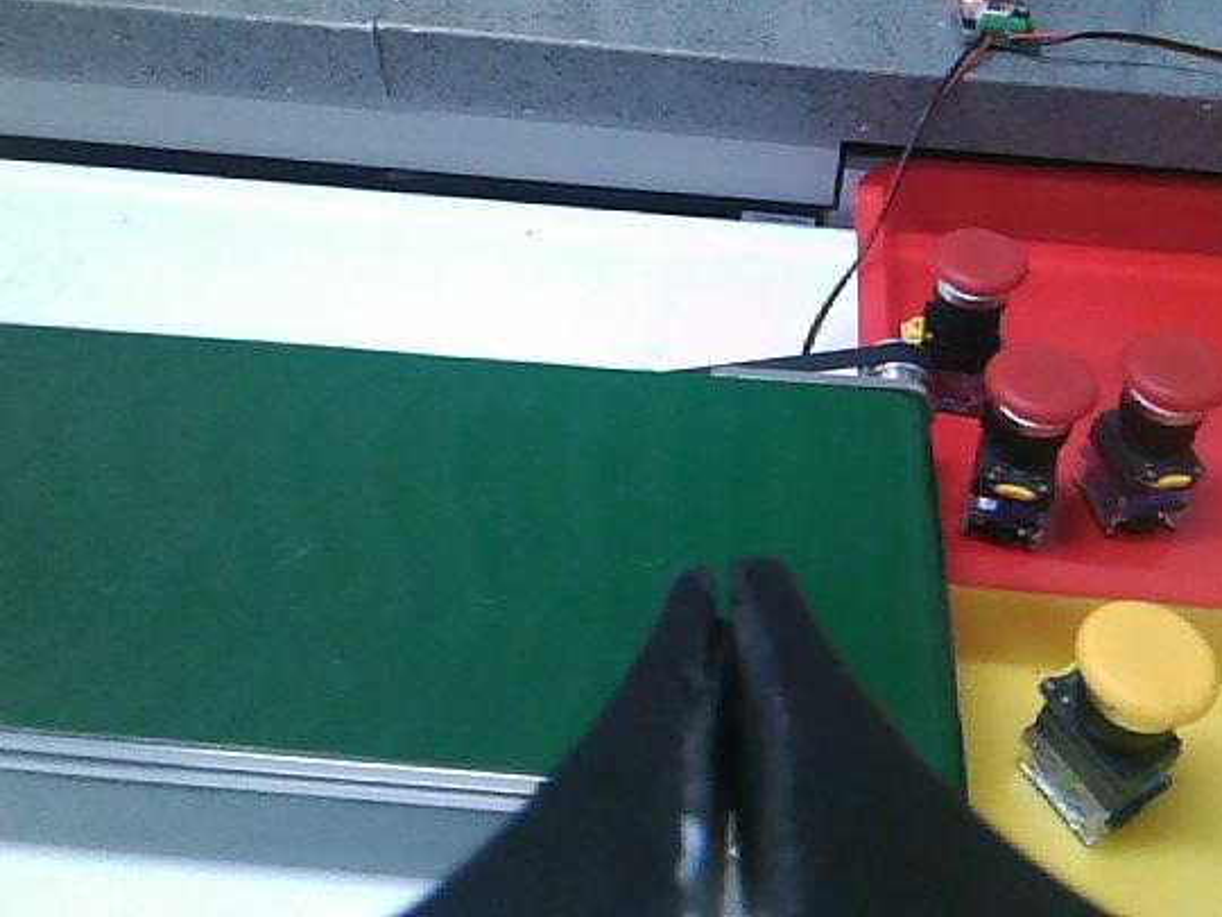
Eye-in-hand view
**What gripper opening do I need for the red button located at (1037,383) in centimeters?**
3.7

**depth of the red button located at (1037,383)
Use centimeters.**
38.2

